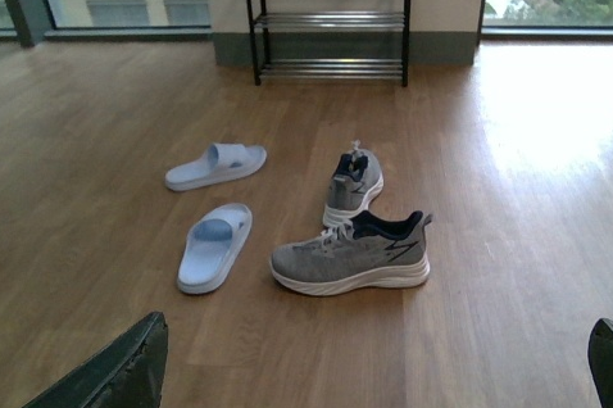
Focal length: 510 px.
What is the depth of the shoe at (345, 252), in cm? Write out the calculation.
Real span ≈ 24.9 cm
Edge pixels: (271, 260), (424, 245)
Apparent span = √((424 - 271)² + (260 - 245)²) = 154 px
Distance from the camera = focal length × real span / apparent span = 510 × 24.9 / 154 = 82.5 cm
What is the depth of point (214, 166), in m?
1.12
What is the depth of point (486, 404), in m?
0.65
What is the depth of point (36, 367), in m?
0.70
